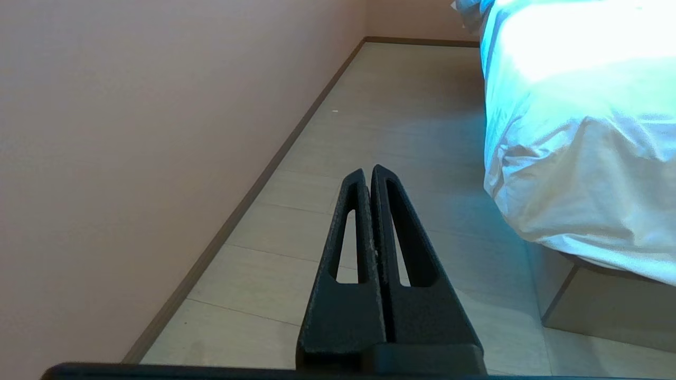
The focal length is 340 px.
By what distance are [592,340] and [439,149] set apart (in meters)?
0.851

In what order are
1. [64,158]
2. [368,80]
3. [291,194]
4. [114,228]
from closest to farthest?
[64,158], [114,228], [291,194], [368,80]

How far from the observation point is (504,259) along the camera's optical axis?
971mm

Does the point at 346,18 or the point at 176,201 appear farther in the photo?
the point at 346,18

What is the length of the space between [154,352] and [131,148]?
46.6 centimetres

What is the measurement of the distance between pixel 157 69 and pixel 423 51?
2123mm

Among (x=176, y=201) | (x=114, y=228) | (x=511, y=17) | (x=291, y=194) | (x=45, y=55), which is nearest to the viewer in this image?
(x=45, y=55)

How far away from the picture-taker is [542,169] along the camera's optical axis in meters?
0.537

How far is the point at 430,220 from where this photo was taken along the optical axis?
109.8 cm

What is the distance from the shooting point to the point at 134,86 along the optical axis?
66.5 centimetres

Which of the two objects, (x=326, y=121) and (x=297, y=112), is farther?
(x=326, y=121)

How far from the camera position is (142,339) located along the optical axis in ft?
2.504

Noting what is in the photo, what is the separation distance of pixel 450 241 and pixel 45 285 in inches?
36.91

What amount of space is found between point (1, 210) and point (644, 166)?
906 mm

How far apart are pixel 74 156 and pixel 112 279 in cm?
25.6

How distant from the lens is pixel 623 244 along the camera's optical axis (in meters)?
0.538

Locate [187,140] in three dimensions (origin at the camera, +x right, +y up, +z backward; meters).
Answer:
(-0.369, 0.129, -0.831)

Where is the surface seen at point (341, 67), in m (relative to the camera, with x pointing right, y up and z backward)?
(0.010, 0.764, -2.087)

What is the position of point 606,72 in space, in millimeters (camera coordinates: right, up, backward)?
(404, 185, -518)

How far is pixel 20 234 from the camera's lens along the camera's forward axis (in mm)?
501

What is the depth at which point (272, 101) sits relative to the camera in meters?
1.245

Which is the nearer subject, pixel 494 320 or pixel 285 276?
pixel 494 320

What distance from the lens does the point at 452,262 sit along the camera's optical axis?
96.9cm
